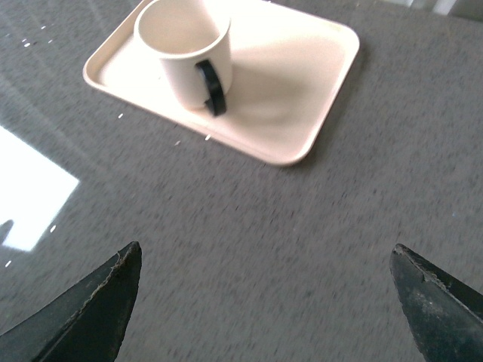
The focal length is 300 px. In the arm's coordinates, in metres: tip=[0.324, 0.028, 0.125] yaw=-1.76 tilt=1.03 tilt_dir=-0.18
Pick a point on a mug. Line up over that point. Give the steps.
Mug: pixel (183, 33)
Spot straight below the gripper: (252, 312)
Gap right in the picture ≈ -0.075 m
Gap up in the picture ≈ 0.272 m
Picture right, in the arm's axes = (cos(yaw), sin(yaw)) = (cos(-1.76), sin(-1.76)) = (-0.188, -0.982)
Picture up, in the arm's axes = (-sin(yaw), cos(yaw)) = (0.982, -0.188)
Move = gap right * picture right + gap up * picture up = -0.075 * (-0.188, -0.982) + 0.272 * (0.982, -0.188) = (0.281, 0.023) m
New position = tip + move = (0.324, 0.028) + (0.281, 0.023) = (0.605, 0.051) m
Distance to move = sqrt(0.281^2 + 0.023^2) = 0.282 m
Lined up to begin with (within 0.02 m)? 0.282 >= 0.02, so no
